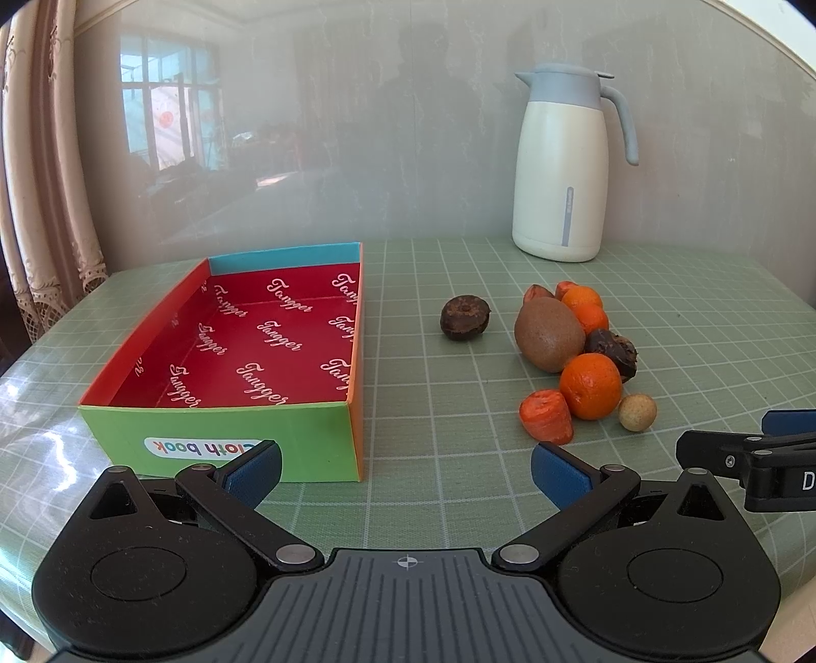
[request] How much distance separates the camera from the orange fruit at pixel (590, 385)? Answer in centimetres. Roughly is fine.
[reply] around 21 cm
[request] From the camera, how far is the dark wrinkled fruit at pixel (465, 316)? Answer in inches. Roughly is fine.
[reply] around 12 in
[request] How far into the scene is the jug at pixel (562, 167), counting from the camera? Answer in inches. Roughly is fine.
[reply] around 16 in
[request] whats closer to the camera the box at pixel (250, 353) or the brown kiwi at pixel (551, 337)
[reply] the brown kiwi
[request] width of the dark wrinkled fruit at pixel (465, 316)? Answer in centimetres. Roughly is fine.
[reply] around 4 cm
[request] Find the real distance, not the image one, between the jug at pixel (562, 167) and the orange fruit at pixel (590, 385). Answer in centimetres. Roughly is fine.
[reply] around 32 cm
